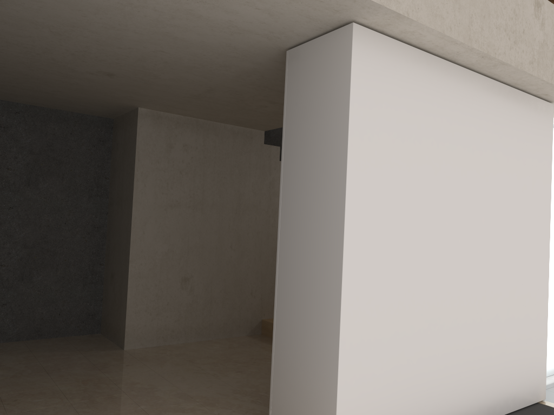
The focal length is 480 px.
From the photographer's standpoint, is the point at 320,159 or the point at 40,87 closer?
the point at 320,159

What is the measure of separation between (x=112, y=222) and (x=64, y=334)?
4.37 feet

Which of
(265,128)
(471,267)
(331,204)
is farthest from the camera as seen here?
(265,128)

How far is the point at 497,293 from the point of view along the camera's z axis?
3522mm

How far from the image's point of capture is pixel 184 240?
528 cm

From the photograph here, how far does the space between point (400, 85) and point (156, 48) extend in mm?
1635

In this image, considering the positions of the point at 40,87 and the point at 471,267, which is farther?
the point at 40,87

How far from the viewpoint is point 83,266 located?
17.8 feet

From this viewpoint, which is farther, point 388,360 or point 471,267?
point 471,267

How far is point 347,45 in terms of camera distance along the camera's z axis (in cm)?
266

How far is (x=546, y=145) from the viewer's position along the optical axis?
398cm

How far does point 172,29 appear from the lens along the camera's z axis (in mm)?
2895

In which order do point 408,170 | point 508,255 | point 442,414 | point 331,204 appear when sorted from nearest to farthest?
1. point 331,204
2. point 408,170
3. point 442,414
4. point 508,255

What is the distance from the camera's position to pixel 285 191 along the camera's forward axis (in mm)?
3031

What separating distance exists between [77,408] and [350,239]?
7.56 feet

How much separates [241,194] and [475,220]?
9.81 ft

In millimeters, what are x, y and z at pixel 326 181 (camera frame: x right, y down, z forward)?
(282, -149, 2731)

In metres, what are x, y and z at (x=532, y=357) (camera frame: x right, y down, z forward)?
(2.04, 1.21, 3.84)

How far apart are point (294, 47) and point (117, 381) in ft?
9.75

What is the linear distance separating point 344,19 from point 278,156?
3.46m

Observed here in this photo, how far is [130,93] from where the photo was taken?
14.5ft

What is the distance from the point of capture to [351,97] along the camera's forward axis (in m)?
2.63

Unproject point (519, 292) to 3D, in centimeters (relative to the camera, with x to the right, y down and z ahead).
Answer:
(187, 65, 371)
